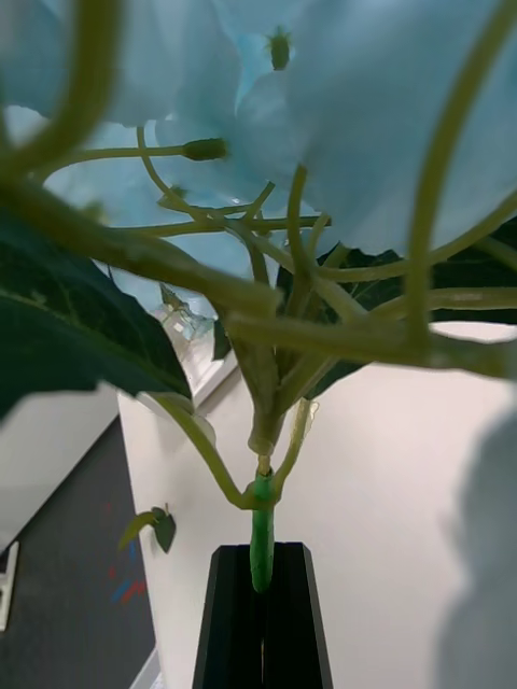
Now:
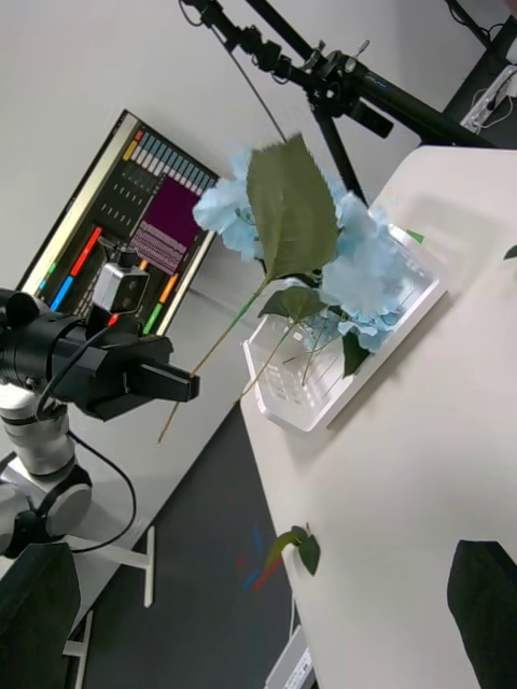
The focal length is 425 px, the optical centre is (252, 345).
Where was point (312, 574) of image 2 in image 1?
[166, 552]
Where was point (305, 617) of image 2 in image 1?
[154, 594]
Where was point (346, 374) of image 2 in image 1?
[216, 357]
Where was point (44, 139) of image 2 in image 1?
out of view
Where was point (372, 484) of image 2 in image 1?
[229, 462]
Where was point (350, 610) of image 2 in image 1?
[197, 581]
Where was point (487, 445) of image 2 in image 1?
[327, 418]
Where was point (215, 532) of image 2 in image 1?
[87, 543]
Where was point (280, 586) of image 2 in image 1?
hidden
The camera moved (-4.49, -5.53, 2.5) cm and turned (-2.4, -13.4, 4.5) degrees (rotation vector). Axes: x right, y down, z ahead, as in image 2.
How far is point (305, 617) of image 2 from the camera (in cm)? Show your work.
In image 1: (154, 594)
Lens distortion: small
Corrected for the turn = (154, 594) rotated by (2.4, 13.4, -4.5) degrees = (274, 569)
Shift in y = 569 - 617 = -48 px
Pixels from centre = 569 - 345 = 224 px
Depth = (focal length × move down - pixels from centre × move ahead) / shift = (425 × (-5.53) - 224 × 2.5) / (-48) = (-2350.25 - 560) / (-48) = -2910.25 / (-48) = 60.6 cm
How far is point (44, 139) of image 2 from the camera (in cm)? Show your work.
In image 1: out of view, so can't triangulate
Estimated depth ≈ 200.4 cm
